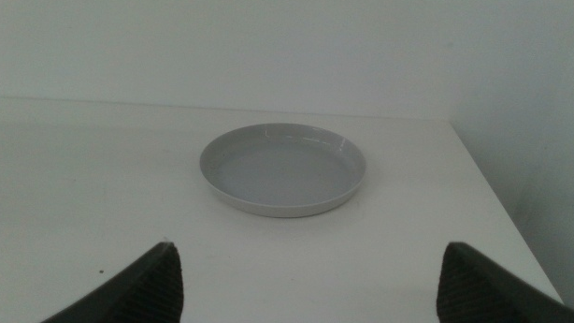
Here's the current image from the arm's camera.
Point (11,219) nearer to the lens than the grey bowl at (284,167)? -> yes
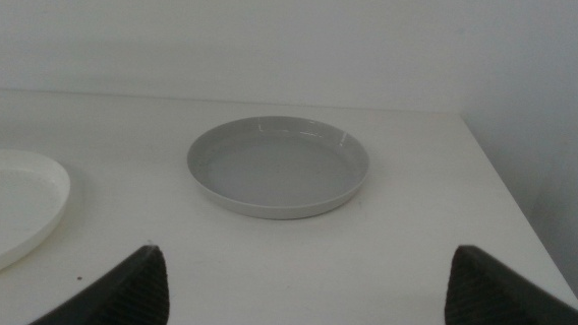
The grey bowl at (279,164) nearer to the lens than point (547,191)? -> yes
